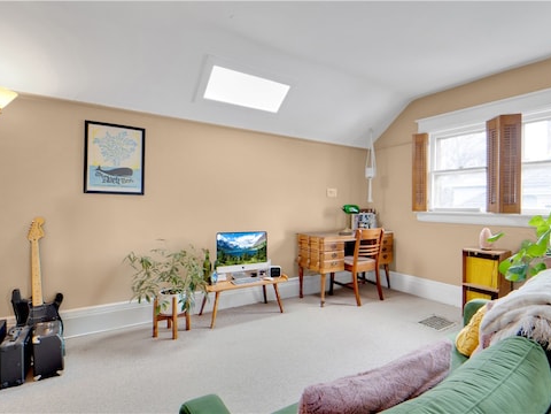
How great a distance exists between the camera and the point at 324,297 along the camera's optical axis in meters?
3.76

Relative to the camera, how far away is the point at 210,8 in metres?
2.33

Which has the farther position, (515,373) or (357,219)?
(357,219)

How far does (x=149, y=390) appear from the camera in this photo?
6.86 ft

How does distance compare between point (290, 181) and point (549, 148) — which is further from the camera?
point (290, 181)

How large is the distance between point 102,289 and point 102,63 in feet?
6.57

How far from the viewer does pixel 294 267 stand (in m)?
4.13

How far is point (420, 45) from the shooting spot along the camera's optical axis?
8.68 ft

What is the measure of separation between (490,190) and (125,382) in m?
3.70

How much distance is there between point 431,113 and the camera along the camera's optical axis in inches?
148

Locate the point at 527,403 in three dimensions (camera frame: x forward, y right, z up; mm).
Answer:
(627, 558, -433)

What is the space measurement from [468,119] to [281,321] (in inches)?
121

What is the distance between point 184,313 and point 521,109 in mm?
3908

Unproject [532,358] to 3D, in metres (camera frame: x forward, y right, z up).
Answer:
(0.73, 0.67, -0.39)

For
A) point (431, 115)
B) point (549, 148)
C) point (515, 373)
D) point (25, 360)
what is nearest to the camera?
point (515, 373)

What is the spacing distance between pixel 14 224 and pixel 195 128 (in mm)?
1771

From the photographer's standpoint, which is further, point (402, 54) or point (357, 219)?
point (357, 219)

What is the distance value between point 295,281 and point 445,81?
3.05 m

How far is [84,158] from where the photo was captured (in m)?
3.01

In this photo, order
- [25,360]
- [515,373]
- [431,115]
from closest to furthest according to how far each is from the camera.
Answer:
1. [515,373]
2. [25,360]
3. [431,115]

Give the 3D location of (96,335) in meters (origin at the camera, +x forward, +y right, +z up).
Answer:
(2.98, -1.59, -1.16)

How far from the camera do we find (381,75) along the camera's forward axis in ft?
10.9

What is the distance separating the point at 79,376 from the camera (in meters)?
2.30
